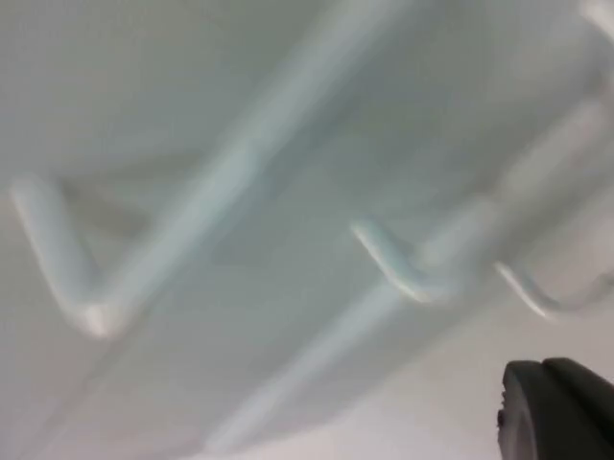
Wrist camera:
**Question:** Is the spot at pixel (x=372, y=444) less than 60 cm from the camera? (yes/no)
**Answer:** yes

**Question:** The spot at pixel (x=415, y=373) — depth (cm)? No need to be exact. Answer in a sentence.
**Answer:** The spot at pixel (x=415, y=373) sits about 28 cm away.

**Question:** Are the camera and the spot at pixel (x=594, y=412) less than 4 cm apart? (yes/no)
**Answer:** no

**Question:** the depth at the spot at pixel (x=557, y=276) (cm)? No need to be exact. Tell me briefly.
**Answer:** About 24 cm.

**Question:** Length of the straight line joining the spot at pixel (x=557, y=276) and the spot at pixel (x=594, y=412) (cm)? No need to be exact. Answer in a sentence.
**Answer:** I get 15 cm.

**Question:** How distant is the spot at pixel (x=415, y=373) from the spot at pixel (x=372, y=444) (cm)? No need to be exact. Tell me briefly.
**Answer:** Just about 4 cm.

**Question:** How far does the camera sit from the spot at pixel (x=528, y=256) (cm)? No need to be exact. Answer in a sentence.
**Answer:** Its depth is about 25 cm.

